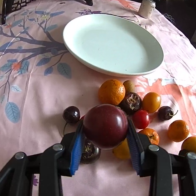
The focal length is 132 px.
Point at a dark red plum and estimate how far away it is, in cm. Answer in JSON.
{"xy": [105, 126], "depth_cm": 9.7}
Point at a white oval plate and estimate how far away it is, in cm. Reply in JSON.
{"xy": [156, 60], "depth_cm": 29.7}
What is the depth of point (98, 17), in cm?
35.9
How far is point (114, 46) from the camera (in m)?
0.319
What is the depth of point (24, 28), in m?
0.319
